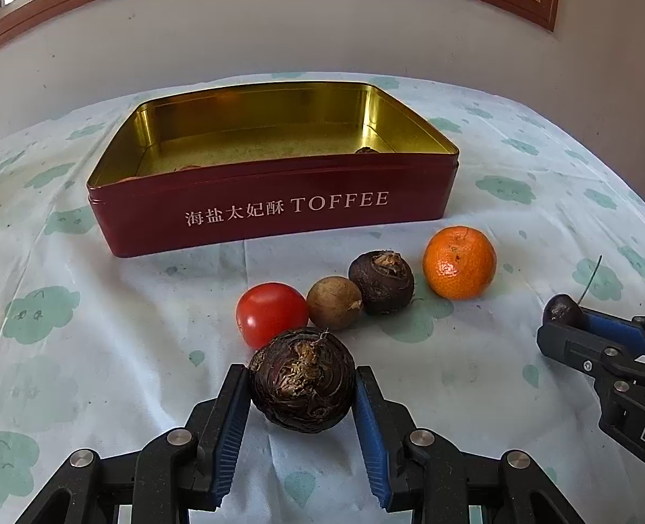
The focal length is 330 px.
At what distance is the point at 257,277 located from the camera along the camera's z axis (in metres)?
0.176

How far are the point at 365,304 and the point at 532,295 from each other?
0.385 feet

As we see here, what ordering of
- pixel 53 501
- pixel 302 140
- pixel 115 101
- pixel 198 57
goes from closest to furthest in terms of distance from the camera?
1. pixel 53 501
2. pixel 302 140
3. pixel 115 101
4. pixel 198 57

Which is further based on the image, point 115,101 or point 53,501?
point 115,101

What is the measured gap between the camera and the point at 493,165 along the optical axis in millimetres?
311

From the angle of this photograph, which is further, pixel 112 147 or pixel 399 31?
pixel 399 31

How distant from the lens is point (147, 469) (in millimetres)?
56

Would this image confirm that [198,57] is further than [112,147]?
Yes

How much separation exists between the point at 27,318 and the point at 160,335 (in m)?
0.101

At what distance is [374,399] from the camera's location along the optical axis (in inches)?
3.64

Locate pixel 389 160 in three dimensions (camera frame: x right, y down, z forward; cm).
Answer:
(3.9, -5.9, 18.5)

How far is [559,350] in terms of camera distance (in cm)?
13.1

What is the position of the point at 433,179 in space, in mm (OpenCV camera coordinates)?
(72, -53, 202)

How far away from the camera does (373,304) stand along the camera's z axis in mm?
155

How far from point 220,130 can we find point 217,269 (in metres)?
0.199

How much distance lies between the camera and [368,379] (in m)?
0.105

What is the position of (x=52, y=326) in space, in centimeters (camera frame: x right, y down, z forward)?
(-15.2, 3.4, 14.0)

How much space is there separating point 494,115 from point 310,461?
0.573 metres

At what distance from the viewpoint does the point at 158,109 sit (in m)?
0.274

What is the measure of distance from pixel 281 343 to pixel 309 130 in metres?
0.267

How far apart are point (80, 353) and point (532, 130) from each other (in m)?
0.646

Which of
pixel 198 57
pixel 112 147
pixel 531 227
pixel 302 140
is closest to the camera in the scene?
pixel 112 147

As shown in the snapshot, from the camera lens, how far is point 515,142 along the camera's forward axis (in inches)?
15.20
